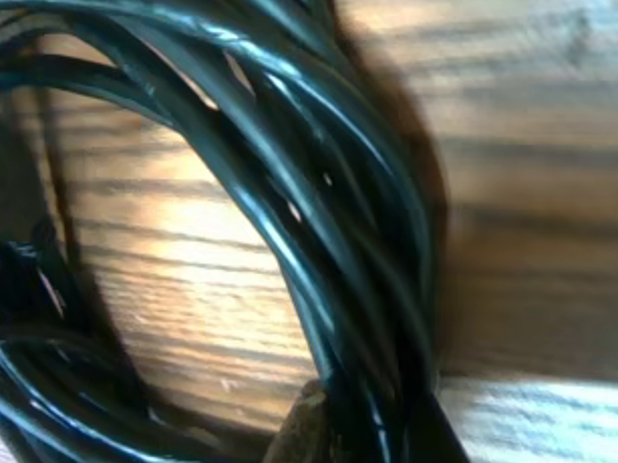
Depth-wise, the spot at (137, 331) or the spot at (472, 172): which comes first?
The spot at (472, 172).
Which is the more faraway one, the spot at (337, 129) or the spot at (93, 63)?
The spot at (93, 63).
The spot at (77, 85) or the spot at (113, 425), farther from camera?
The spot at (113, 425).
